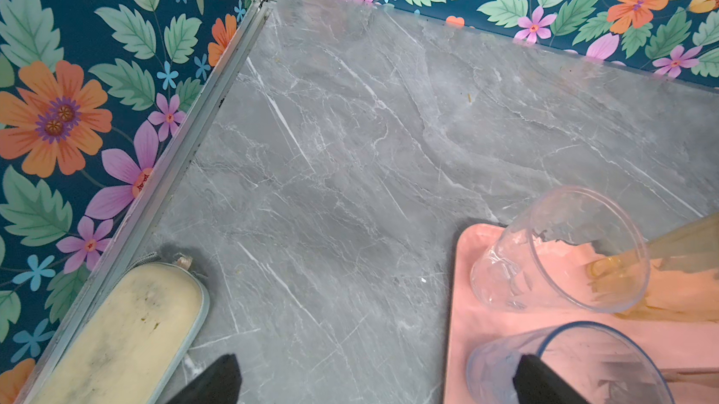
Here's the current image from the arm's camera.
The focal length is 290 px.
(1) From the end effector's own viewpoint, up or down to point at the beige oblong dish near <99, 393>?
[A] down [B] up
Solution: A
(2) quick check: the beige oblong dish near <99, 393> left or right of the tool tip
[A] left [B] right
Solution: A
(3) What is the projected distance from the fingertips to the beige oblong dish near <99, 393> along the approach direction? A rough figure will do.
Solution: 3 in
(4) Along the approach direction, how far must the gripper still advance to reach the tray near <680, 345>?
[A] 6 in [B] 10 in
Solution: A
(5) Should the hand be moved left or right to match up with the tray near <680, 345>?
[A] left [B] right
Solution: B
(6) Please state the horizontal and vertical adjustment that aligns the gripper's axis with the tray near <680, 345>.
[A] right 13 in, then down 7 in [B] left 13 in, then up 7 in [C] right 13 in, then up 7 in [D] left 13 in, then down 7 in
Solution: A
